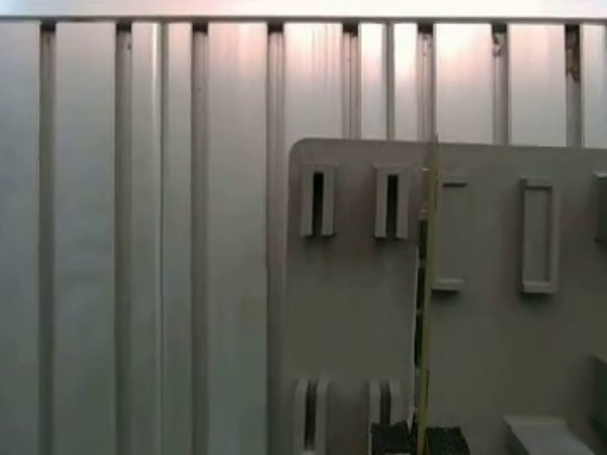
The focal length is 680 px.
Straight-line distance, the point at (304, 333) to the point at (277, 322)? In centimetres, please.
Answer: 1.7 cm or so.
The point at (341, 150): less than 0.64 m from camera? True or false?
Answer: True.
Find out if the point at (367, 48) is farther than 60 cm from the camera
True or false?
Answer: False.
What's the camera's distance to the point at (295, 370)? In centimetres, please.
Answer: Approximately 35.2 cm.
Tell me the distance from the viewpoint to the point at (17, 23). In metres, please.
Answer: It's 0.365 m away.
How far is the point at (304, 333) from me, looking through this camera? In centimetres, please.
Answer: About 35.1 cm from the camera.
